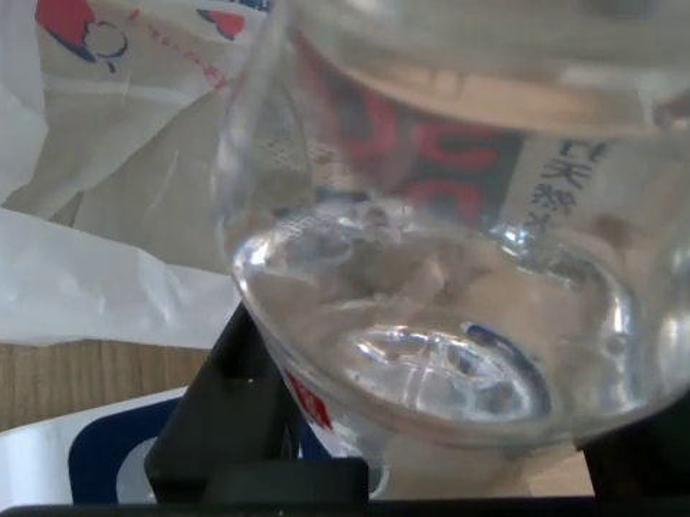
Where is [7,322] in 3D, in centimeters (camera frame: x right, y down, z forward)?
(-9.8, 1.9, 14.4)

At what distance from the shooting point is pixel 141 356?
0.223m

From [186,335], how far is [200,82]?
196 mm

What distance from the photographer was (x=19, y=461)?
15.0 cm

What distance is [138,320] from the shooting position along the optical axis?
0.159 metres

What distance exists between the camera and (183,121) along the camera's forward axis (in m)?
0.290

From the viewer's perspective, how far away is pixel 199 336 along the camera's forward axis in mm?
176

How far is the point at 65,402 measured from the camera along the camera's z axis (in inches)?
7.86

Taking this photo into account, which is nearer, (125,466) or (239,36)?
(125,466)

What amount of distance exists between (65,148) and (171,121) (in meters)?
0.065

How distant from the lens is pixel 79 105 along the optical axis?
248 millimetres

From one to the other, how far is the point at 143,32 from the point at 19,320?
205 mm

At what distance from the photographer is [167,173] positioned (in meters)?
0.270

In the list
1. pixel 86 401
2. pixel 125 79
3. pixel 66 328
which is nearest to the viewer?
pixel 66 328

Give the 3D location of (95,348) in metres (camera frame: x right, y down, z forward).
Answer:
(-0.108, 0.039, 0.214)

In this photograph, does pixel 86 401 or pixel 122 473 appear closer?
pixel 122 473

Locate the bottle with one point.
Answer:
(502, 259)

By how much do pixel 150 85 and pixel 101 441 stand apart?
0.202m
